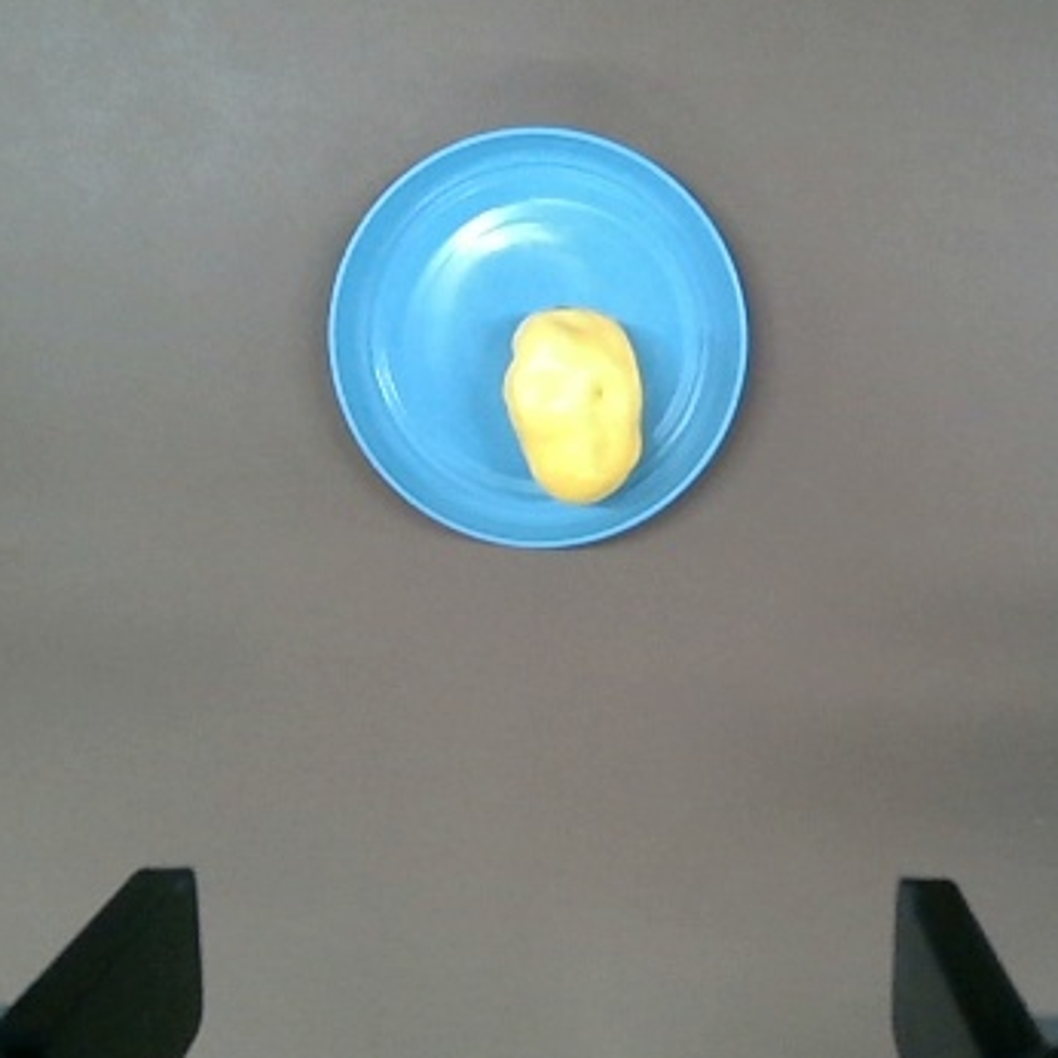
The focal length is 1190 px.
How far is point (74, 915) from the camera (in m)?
0.640
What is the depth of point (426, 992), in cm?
64.3
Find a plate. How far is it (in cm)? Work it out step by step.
Pixel: (509, 224)
Endpoints: (331, 337), (747, 337)
Apparent size = 747 - 331 = 416 px
Physical size ≈ 20.1 cm
Distance = focal length × physical size / apparent size = 1190 × 20.1 / 416 = 57.5 cm
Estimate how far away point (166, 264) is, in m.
0.588
